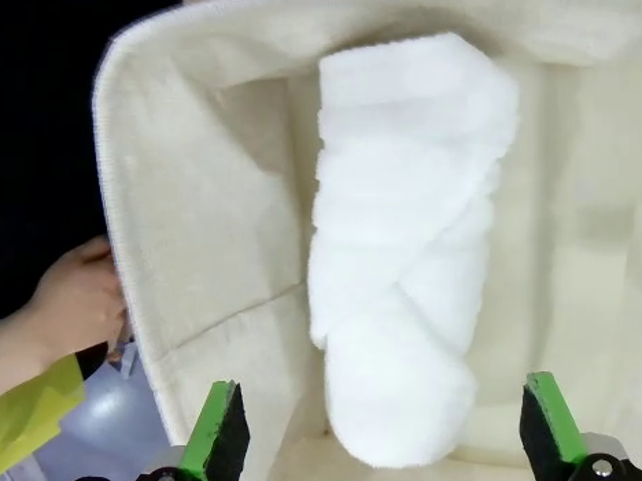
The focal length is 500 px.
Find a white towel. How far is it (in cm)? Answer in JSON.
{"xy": [398, 258], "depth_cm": 20.6}
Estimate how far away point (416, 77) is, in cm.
17.0
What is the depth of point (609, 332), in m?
0.254
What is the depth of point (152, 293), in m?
0.185
